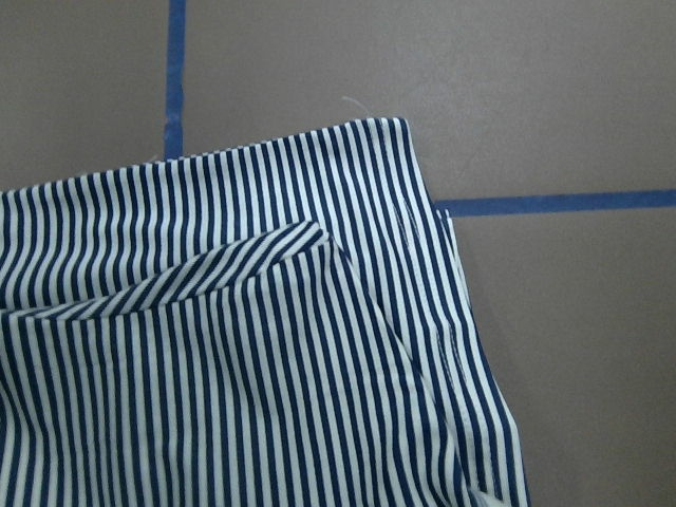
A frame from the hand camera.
* **the surface at 44,219 depth estimate:** 25 cm
* **the surface at 161,416 depth estimate:** 22 cm
* **the surface at 152,172 depth estimate:** 25 cm
* **the surface at 477,382 depth estimate:** 22 cm
* **the surface at 85,130 depth estimate:** 26 cm
* **the surface at 242,188 depth estimate:** 25 cm
